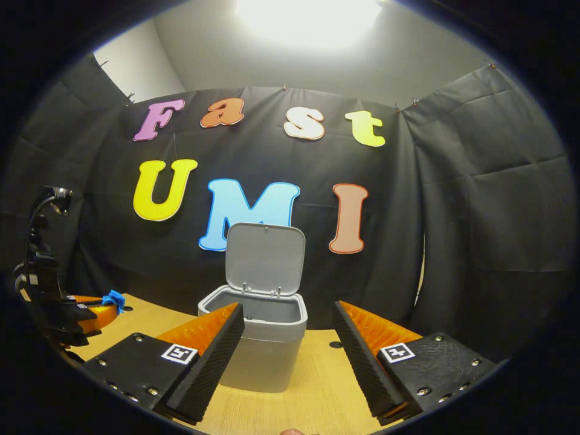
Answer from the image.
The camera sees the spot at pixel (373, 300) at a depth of 0.722 m.
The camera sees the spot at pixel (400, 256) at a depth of 0.718 m.
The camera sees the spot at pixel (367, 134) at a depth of 0.822 m.
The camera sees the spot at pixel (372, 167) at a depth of 0.791 m.
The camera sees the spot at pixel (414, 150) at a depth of 0.776 m.
